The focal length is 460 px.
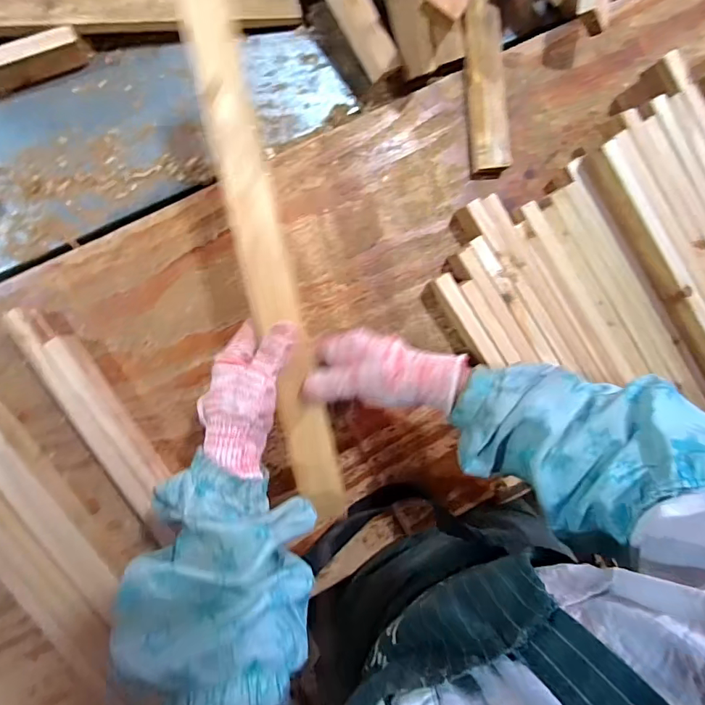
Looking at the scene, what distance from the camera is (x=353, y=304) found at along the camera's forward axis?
0.561 m

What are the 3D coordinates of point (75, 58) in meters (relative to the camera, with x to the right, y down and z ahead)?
(-0.308, -0.328, 0.507)

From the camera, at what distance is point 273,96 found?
0.541 meters

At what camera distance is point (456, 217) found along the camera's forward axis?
1.850 feet

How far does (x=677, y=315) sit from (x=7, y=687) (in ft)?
2.996

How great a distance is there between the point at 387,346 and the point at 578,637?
25.5 cm

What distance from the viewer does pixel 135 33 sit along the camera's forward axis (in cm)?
50.5

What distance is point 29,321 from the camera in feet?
1.604

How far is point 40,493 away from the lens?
1.647 ft

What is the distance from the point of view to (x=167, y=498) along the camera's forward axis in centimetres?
36.2

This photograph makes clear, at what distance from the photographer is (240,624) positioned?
0.310 meters

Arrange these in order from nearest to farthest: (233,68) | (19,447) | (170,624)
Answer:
(170,624) → (233,68) → (19,447)

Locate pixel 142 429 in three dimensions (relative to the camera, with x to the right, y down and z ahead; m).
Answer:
(-0.245, 0.089, 0.531)

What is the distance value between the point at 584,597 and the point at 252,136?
409 mm

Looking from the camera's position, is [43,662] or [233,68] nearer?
[233,68]

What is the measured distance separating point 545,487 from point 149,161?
1.742ft

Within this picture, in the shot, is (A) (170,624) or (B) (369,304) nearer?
(A) (170,624)

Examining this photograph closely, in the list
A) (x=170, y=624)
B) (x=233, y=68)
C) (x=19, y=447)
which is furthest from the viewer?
(x=19, y=447)

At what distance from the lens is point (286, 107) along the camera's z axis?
543mm

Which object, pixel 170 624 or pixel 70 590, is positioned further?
pixel 70 590

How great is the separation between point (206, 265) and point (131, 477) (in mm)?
254

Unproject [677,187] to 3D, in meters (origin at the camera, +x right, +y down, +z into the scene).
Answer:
(0.368, -0.188, 0.519)

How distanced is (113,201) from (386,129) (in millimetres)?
329
